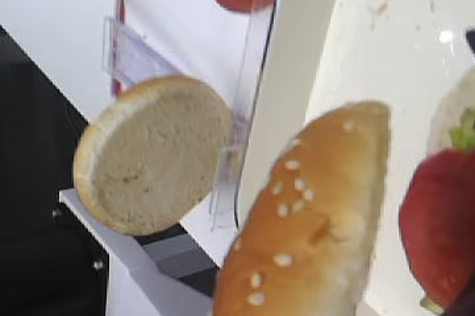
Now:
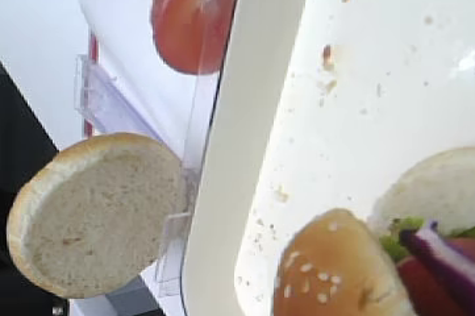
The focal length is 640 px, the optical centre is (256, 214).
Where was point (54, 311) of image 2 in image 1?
[95, 265]
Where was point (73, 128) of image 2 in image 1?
[99, 91]
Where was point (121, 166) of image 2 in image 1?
[176, 106]
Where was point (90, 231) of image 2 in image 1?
[147, 170]
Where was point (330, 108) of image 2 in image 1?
[381, 30]
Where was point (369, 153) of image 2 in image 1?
[422, 66]
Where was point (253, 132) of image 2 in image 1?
[303, 62]
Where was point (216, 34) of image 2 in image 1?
out of view
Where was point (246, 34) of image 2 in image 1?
out of view
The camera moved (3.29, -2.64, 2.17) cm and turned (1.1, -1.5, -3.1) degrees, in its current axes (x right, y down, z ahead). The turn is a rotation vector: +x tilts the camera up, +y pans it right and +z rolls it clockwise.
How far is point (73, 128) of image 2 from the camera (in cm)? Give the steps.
Match in image 1: (99, 91)
Lens distortion: small
Without the rotation = (99, 91) rotated by (-1.1, 1.5, 3.1) degrees = (124, 97)
Parallax in x = 124 - 73 = 51 px
Pixels from centre = 124 - 256 = -132 px
Depth = (focal length * move right - pixels from centre * move ahead) / parallax = (640 * 3.29 - (-132) * 2.17) / 51 = (2105.6 - (-286.44)) / 51 = 2392.04 / 51 = 46.9 cm
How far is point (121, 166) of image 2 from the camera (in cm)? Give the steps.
Match in image 1: (176, 106)
Lens distortion: small
Without the rotation = (176, 106) rotated by (-1.1, 1.5, 3.1) degrees = (199, 115)
Parallax in x = 199 - 121 = 78 px
Pixels from centre = 199 - 256 = -57 px
Depth = (focal length * move right - pixels from centre * move ahead) / parallax = (640 * 3.29 - (-57) * 2.17) / 78 = (2105.6 - (-123.69)) / 78 = 2229.29 / 78 = 28.6 cm
